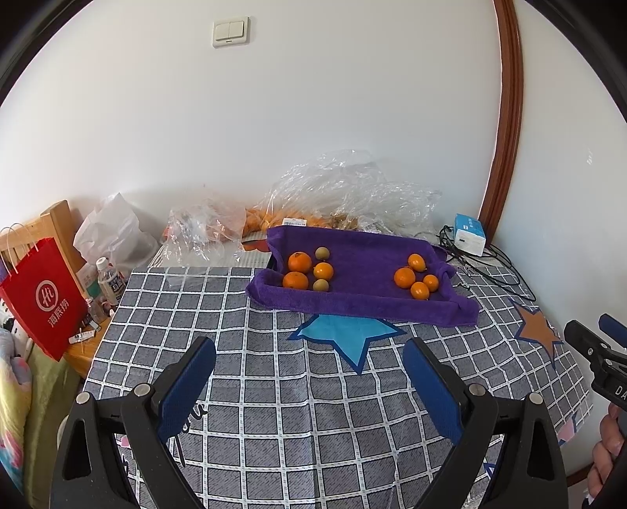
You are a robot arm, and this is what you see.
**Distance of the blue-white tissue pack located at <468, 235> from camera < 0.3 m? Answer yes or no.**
No

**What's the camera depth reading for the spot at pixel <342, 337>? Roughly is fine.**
Around 0.33 m

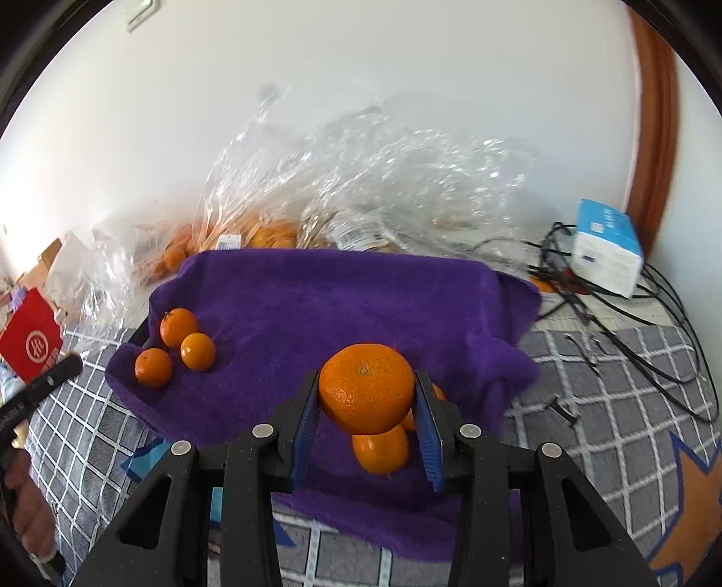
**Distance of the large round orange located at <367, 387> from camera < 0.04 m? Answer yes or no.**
No

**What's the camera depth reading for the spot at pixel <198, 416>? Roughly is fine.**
Around 0.18 m

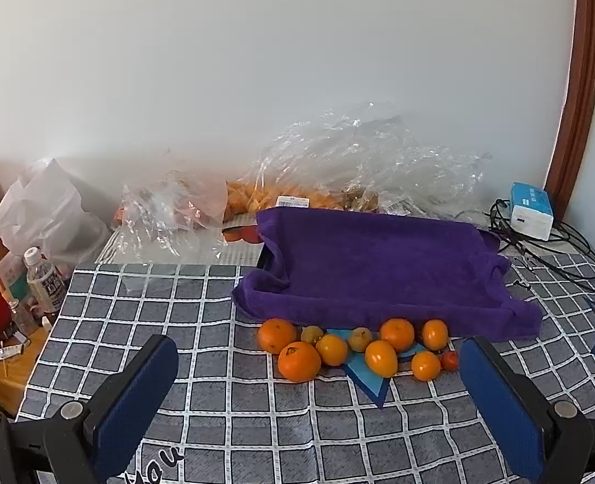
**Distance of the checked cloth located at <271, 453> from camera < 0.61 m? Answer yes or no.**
Yes

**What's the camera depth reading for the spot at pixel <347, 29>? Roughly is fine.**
Around 0.50 m

